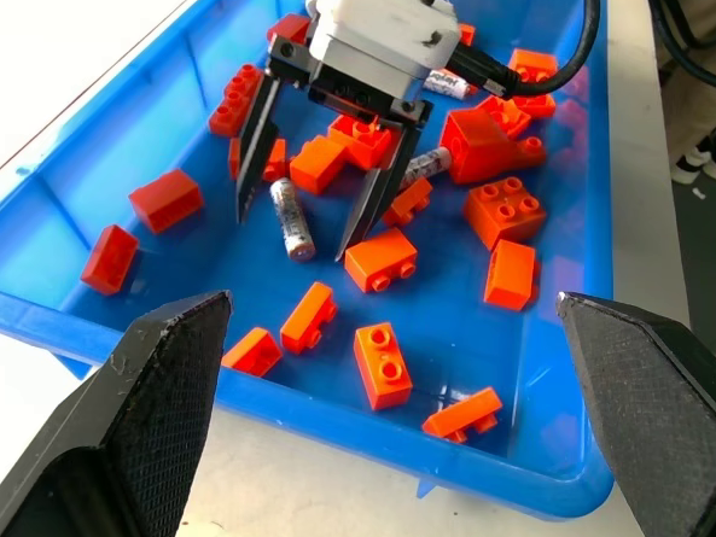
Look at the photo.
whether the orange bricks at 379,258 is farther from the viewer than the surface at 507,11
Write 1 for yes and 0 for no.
0
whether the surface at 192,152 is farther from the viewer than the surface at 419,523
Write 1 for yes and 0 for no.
1
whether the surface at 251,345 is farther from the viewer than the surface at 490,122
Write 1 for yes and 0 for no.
0
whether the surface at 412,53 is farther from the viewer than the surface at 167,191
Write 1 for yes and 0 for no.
0
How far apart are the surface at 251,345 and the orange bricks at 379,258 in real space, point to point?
roughly 70 millimeters
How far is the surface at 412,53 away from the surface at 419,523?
roughly 167 millimeters
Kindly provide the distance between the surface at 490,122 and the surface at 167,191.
roughly 174 millimeters
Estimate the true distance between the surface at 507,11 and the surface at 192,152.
roughly 244 millimeters
